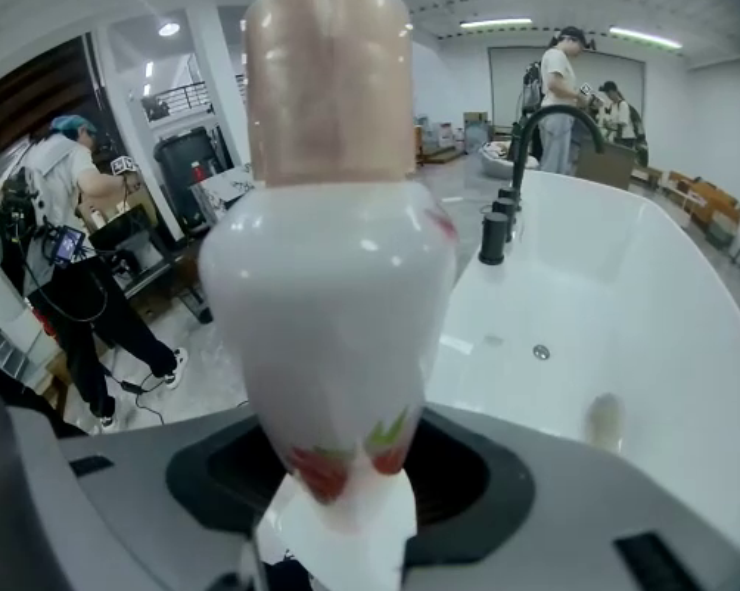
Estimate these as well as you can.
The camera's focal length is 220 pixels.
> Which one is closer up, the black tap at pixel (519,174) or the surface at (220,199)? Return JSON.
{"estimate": "black tap at pixel (519,174)"}
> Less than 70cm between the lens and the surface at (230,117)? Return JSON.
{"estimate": false}
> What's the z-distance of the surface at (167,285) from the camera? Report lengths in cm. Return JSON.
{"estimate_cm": 156.2}
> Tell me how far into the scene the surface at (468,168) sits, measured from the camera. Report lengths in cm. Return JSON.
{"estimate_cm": 327.6}
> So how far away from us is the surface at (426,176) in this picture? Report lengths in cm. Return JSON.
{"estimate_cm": 320.6}
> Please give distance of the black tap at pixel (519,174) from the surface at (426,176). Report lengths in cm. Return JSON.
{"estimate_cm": 314.8}
